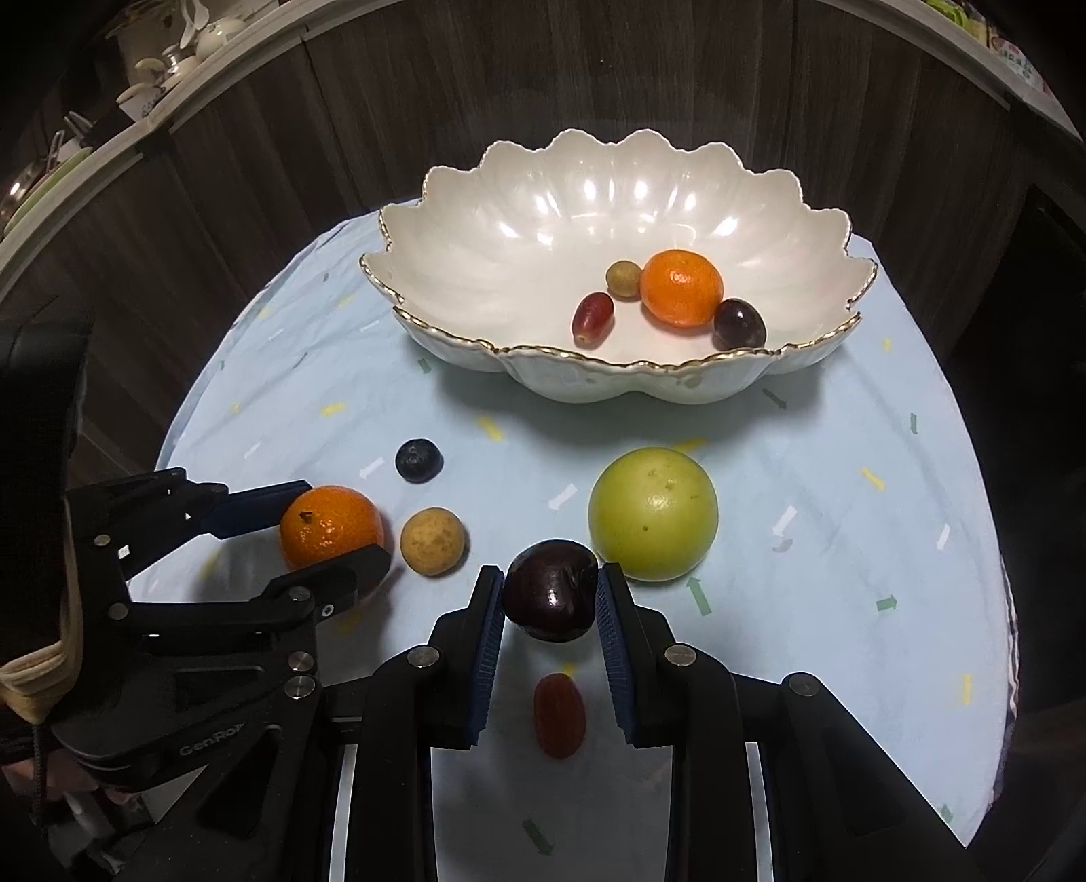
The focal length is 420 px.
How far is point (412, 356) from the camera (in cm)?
23.4
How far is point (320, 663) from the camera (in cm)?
14.7
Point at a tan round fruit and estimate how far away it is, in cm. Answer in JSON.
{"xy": [433, 541], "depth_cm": 15.3}
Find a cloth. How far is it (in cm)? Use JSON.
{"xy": [792, 622], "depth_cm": 13.6}
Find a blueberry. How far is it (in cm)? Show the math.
Location: (419, 460)
Edge pixels: (401, 476), (435, 445)
Apparent size = sqrt((435 - 401)^2 + (476 - 445)^2) = 46 px
Physical size ≈ 2.2 cm
Depth = focal length * physical size / apparent size = 420 * 2.2 / 46 = 20.1 cm
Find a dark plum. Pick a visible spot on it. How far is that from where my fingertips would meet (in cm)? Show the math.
Where the fingertips would meet: pixel (552, 583), depth ≈ 12.9 cm
Dark plum: pixel (550, 591), depth ≈ 10.6 cm
Ahead = object depth - fingertip depth = 10.6 - 12.9 = -2.3 cm
Right of the fingertips ≈ -0.1 cm
Down from the fingertips ≈ -0.4 cm
Straight-line distance = sqrt(ahead^2 + right^2 + down^2) = sqrt((-2.3)^2 + (-0.1)^2 + (-0.4)^2) = 2.3 cm
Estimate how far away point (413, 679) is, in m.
0.067
